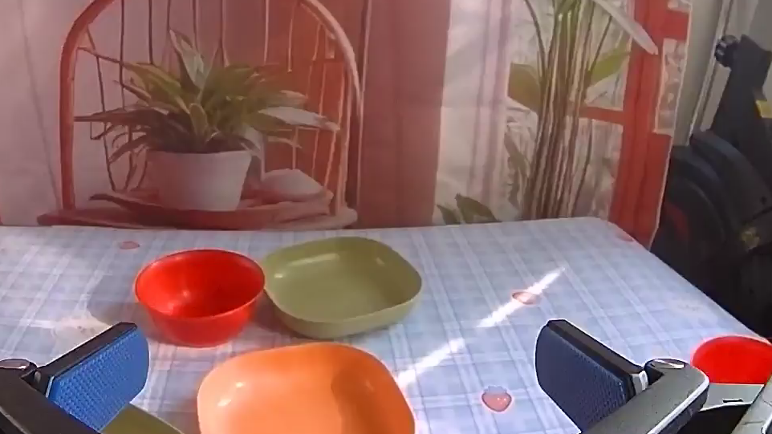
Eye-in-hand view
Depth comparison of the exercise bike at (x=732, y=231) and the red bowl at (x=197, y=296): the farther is the exercise bike.
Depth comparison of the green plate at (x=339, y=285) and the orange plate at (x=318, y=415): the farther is the green plate.
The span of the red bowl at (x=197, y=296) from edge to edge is eleven centimetres.
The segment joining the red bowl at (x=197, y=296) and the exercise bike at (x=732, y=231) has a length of eighty-one centimetres.
